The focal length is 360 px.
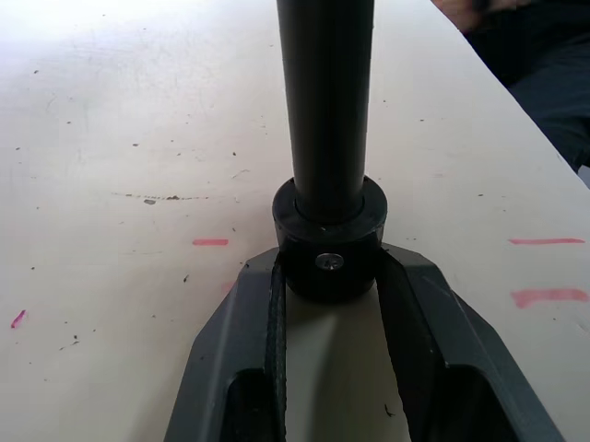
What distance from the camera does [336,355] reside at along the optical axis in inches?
3.61

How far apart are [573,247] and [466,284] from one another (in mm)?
39

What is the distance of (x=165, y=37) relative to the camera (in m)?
0.237

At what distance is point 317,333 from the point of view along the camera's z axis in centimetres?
9.6

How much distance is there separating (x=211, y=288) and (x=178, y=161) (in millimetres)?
65

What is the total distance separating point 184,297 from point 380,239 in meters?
0.056

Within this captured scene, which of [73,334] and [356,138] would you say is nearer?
[356,138]

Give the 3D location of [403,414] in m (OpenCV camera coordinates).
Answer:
(0.024, 0.043, 0.081)

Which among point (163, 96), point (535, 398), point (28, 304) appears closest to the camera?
point (535, 398)

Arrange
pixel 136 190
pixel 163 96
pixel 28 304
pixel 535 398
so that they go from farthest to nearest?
pixel 163 96
pixel 136 190
pixel 28 304
pixel 535 398

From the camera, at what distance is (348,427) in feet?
0.260

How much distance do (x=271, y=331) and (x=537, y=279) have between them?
0.086 m

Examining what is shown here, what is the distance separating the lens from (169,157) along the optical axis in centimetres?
14.8

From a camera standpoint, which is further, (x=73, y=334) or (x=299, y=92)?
(x=73, y=334)

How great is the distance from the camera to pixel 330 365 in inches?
3.55

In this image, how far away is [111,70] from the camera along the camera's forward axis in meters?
0.208

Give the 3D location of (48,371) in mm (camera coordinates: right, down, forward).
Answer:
(-62, 38, 90)

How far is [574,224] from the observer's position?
11.9 cm

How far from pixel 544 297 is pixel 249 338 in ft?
0.287

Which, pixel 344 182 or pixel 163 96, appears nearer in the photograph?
pixel 344 182

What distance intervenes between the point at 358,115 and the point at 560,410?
8.2 cm

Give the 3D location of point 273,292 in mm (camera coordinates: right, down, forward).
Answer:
(-5, 14, 73)

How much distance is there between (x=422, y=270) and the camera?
0.250 feet
